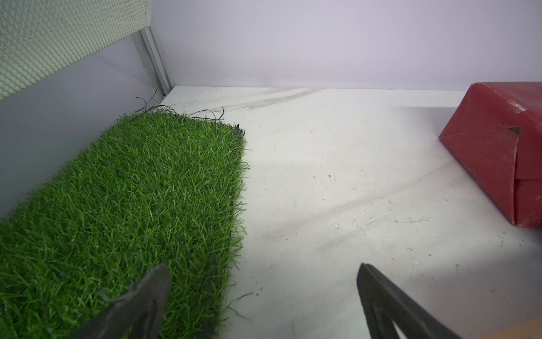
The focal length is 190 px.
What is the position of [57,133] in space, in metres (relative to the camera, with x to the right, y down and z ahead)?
(-0.270, -0.041, 0.245)

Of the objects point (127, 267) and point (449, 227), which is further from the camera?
point (449, 227)

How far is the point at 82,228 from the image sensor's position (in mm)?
169

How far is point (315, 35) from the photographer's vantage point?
354 mm

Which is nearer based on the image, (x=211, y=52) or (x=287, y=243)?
(x=287, y=243)

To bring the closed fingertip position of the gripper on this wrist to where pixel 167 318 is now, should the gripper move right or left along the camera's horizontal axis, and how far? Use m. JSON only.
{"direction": "left", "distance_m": 0.068}

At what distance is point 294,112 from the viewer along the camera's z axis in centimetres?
32.7

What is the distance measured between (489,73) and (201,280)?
58.7 cm

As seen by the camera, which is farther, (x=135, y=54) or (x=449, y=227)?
(x=135, y=54)

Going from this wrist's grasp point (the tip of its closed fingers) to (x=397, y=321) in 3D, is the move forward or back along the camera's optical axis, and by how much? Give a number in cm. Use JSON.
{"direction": "back", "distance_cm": 2.6}

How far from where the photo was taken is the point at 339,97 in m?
0.353

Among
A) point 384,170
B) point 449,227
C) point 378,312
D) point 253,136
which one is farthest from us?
point 253,136

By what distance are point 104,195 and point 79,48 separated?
0.405ft

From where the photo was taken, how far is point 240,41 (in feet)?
1.225

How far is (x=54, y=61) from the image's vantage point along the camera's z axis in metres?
0.130

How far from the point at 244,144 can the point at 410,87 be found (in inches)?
14.93

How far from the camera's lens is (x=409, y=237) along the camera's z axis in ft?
0.593

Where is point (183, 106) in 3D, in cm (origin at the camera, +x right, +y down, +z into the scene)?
(-15.4, -10.4, 35.1)

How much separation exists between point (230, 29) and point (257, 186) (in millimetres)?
305

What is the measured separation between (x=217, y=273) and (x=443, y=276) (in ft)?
0.619

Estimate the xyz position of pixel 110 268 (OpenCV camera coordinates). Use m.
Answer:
(-0.123, 0.075, 0.149)

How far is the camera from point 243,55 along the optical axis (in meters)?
0.391

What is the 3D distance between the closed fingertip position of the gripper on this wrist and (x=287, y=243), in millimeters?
90

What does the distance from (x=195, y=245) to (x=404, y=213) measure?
20.8 centimetres

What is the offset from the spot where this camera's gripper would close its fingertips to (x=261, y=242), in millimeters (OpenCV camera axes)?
(-5, 17, 88)

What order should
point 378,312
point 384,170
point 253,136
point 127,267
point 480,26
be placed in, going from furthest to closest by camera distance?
point 480,26, point 253,136, point 384,170, point 127,267, point 378,312

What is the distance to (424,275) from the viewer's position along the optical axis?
159mm
